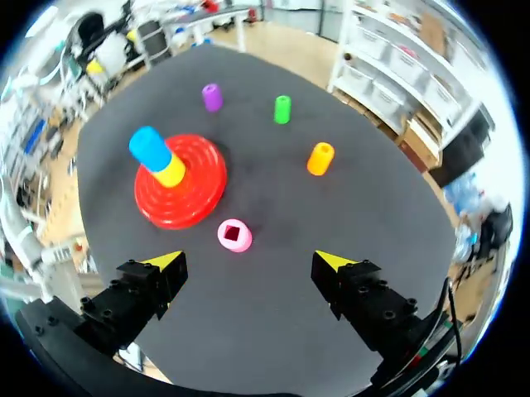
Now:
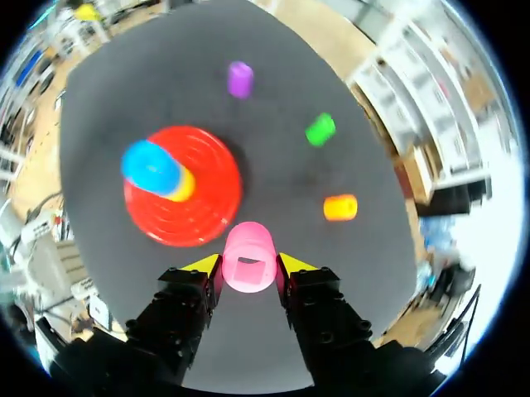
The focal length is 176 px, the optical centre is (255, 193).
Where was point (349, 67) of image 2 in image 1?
[326, 76]
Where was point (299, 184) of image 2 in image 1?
[277, 154]
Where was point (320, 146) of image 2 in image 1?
[287, 121]
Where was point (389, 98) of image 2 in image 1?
[369, 87]
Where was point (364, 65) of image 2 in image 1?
[336, 67]
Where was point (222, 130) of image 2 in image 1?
[205, 134]
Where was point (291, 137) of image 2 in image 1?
[261, 123]
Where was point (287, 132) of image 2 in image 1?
[257, 121]
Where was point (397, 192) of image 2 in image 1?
[384, 140]
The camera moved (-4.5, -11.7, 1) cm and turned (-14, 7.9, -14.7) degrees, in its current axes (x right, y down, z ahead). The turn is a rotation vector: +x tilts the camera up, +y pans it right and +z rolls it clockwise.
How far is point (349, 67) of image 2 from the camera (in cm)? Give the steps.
In image 1: (326, 76)
Lens distortion: too large to triangulate
Depth by eye: about 128.3 cm
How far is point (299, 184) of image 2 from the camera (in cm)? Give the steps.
In image 1: (277, 154)
Lens distortion: small
Corrected for the turn = (277, 154) rotated by (14, -7.9, 14.7) degrees = (269, 111)
Shift in y = 111 - 184 = -73 px
Pixels from centre = 111 - 193 = -82 px
Depth = (focal length * move down - pixels from centre * move ahead) / shift = (176 * (-11.7) - (-82) * 1) / (-73) = (-2059.2 - (-82)) / (-73) = -1977.2 / (-73) = 27.1 cm
